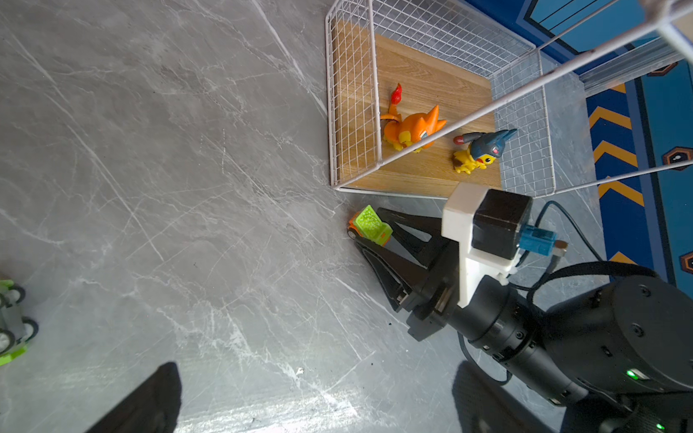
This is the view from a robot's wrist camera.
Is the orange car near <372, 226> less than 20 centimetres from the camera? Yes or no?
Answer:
No
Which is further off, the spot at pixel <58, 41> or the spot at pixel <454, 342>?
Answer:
The spot at pixel <454, 342>
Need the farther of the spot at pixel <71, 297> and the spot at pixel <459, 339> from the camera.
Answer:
The spot at pixel <459, 339>
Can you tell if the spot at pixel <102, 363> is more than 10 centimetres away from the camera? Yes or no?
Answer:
Yes
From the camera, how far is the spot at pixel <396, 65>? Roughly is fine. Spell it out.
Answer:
Thirty-seven centimetres
